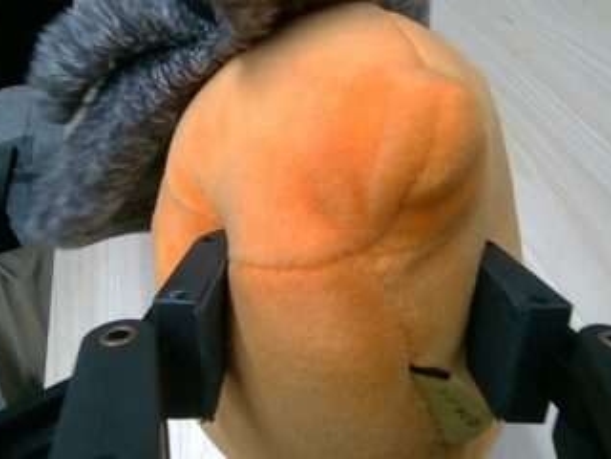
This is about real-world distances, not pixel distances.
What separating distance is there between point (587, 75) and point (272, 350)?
0.312 meters

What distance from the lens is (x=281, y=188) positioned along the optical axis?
0.074m

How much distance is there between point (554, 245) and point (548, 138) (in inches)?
3.13

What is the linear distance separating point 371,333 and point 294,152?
0.035m

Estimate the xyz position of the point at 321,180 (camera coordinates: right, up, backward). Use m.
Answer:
(0.003, 0.008, -0.072)

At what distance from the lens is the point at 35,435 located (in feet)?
0.206

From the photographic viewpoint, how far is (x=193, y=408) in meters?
0.075

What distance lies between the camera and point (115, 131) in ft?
0.410

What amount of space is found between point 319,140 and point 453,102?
0.074ft

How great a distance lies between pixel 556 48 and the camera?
303 millimetres

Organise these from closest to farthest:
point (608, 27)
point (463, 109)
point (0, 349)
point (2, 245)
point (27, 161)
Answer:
point (463, 109) < point (0, 349) < point (608, 27) < point (2, 245) < point (27, 161)

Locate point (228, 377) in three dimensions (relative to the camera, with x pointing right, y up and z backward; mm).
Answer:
(-16, -31, -86)

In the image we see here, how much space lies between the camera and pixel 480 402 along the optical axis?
79 mm

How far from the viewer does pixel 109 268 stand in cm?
21.1

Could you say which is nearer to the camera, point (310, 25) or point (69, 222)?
point (310, 25)

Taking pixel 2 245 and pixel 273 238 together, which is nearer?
pixel 273 238

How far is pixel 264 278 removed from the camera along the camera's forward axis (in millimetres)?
74
